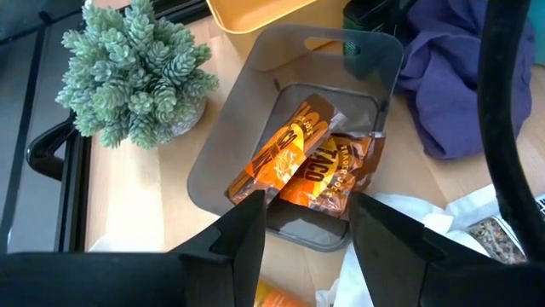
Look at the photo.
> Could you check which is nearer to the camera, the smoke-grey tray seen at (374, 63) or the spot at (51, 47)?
Going with the smoke-grey tray seen at (374, 63).
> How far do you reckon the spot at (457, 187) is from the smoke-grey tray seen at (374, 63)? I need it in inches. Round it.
The distance is about 6 in.
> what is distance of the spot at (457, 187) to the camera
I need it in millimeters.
It's about 257 mm away.
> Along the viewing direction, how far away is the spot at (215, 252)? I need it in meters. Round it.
Close to 0.06 m.
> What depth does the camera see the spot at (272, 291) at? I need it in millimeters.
Approximately 222 mm.
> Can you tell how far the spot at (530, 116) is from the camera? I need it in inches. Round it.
That's 11 in.
